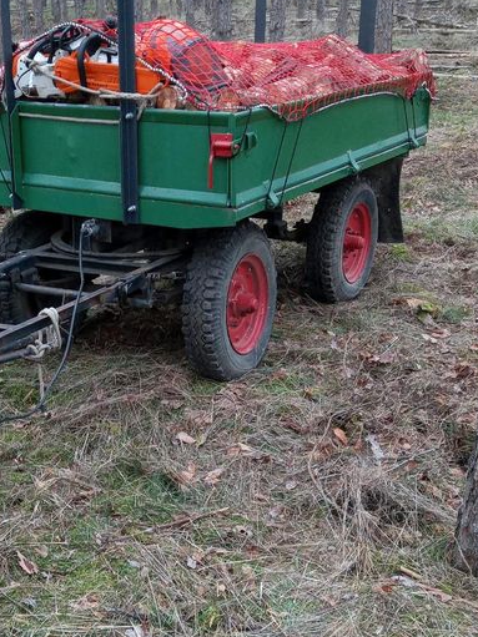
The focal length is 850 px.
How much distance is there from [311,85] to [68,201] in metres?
1.81

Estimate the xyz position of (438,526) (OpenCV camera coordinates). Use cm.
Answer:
(90, 95, 394)

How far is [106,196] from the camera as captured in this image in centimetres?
488

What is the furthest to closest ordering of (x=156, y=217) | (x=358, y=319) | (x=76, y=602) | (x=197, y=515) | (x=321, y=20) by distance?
(x=321, y=20)
(x=358, y=319)
(x=156, y=217)
(x=197, y=515)
(x=76, y=602)

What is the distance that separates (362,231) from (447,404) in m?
2.56

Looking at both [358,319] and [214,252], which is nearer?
[214,252]

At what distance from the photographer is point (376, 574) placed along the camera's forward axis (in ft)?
11.9

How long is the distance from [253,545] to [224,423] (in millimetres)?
1066

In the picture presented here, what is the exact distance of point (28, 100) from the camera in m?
5.03

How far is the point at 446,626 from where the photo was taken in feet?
10.8

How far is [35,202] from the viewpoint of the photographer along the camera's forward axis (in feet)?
16.7

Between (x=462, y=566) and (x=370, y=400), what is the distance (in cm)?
148

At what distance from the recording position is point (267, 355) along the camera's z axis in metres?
5.71

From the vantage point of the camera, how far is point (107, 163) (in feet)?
15.9

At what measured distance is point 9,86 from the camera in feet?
16.0

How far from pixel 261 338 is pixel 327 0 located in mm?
31054

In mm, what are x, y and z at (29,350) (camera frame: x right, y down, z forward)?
(-1063, 164, 4238)

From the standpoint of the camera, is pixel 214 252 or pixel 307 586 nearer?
pixel 307 586

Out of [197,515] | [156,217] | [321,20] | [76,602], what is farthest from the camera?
[321,20]

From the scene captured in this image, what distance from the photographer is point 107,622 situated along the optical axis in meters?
3.28

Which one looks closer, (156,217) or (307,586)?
(307,586)

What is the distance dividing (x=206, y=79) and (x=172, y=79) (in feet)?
0.88

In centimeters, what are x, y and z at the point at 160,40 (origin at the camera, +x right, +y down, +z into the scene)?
(-46, -159, 492)
